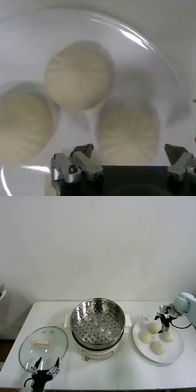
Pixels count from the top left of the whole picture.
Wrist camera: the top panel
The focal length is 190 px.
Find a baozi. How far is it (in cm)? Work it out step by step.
Pixel: (127, 134)
Endpoints: (98, 135), (159, 135)
Size in pixels = 159 − 98 = 61 px
Real size ≈ 8.3 cm
Depth = focal length × real size / size in pixels = 190 × 8.3 / 61 = 25.9 cm
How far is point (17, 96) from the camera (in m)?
0.230
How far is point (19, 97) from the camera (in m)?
0.228
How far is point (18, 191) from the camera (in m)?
0.232
